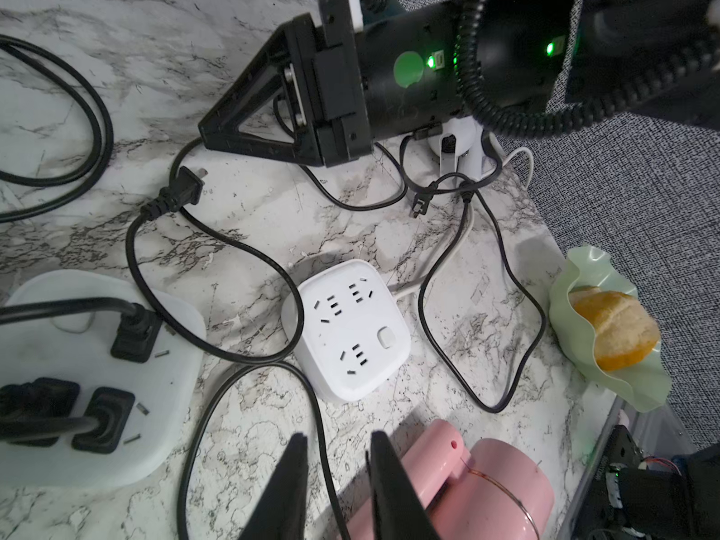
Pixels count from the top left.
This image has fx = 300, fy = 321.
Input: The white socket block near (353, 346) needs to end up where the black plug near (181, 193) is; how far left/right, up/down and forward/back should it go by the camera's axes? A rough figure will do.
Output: left by 5 inches, then up by 4 inches, then back by 1 inch
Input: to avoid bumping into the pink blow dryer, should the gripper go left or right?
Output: left
